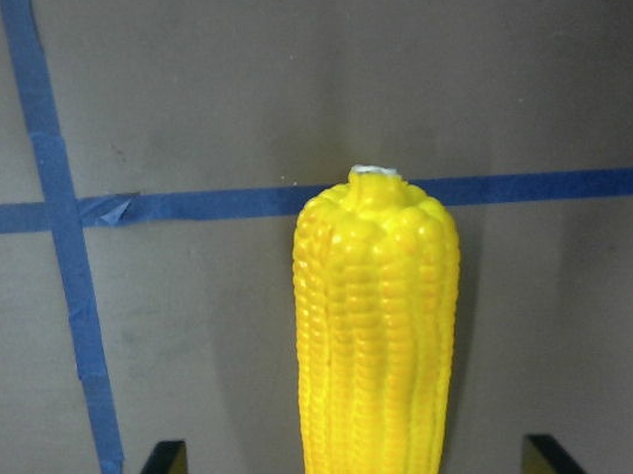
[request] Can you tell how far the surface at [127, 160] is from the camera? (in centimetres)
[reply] 17.4
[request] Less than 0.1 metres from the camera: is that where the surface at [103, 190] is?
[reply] no
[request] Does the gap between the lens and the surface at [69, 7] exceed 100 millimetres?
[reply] yes
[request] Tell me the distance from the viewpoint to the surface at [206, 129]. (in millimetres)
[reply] 173
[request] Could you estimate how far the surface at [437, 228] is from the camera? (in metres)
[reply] 0.146
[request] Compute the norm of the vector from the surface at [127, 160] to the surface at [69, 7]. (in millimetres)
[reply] 46
